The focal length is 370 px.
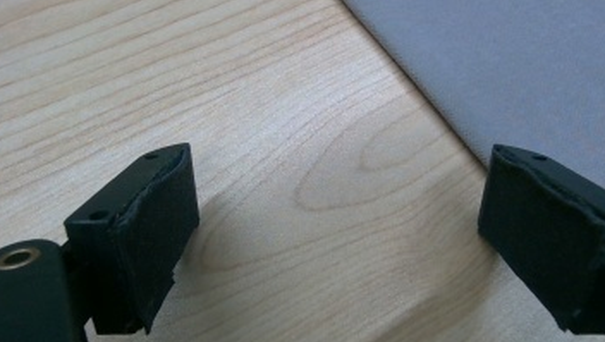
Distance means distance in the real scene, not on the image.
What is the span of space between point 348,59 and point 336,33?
0.49 inches

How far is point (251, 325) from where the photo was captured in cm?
9.2

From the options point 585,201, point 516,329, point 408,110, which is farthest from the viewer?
point 408,110

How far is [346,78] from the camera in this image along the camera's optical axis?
0.405 feet

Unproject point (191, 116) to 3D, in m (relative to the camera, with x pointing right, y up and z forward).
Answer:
(-0.035, 0.017, 0.118)

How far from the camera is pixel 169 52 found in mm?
129

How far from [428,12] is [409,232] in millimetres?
84

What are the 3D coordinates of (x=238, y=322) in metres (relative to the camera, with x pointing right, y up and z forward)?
(-0.016, -0.037, 0.092)

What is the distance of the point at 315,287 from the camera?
0.095 meters

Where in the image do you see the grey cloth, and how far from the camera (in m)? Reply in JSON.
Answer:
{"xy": [535, 48], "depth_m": 0.128}

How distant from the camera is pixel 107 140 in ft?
0.377

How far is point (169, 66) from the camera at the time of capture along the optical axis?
0.416 feet

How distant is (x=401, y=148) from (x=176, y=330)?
3.10 inches

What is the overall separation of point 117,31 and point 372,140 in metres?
0.097

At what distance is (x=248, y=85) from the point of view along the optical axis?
12.3cm

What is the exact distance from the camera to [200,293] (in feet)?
0.312

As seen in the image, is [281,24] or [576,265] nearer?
[576,265]

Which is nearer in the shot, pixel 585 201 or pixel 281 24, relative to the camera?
pixel 585 201
